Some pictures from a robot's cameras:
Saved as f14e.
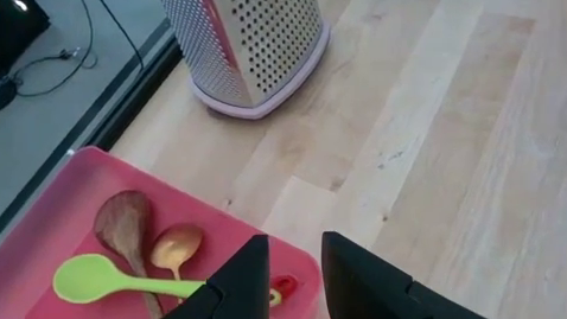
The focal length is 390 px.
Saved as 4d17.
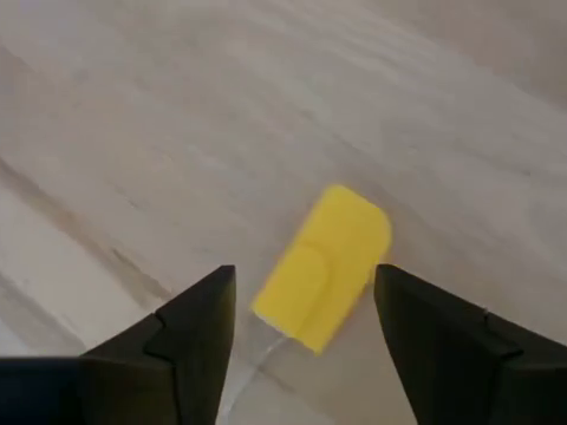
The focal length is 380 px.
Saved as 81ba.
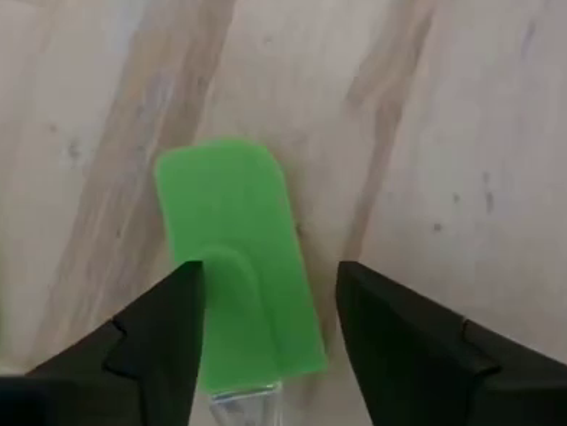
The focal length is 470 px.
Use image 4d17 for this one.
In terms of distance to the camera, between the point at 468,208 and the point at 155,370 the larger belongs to the point at 468,208.
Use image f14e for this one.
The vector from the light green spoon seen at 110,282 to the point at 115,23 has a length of 2.197 metres.
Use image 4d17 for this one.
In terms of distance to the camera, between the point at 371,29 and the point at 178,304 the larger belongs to the point at 371,29.
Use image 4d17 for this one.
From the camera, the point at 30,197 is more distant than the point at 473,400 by 0.113 metres.
